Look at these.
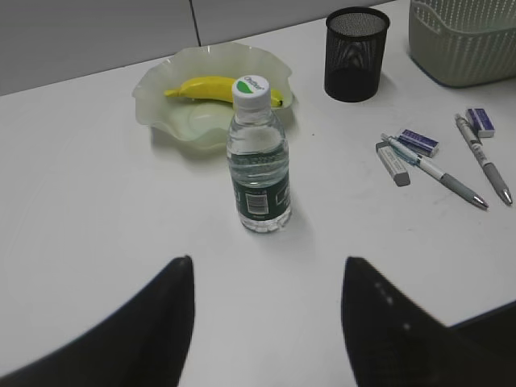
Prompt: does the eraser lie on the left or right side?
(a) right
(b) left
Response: (a) right

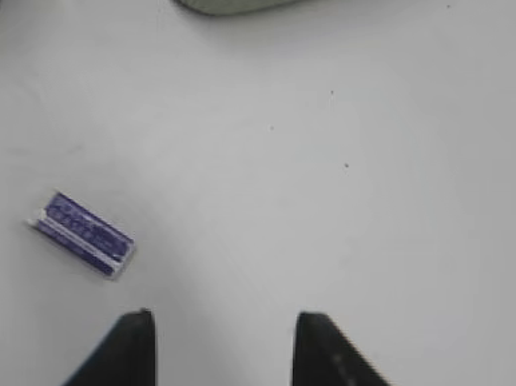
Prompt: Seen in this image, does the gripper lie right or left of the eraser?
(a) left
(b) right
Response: (b) right

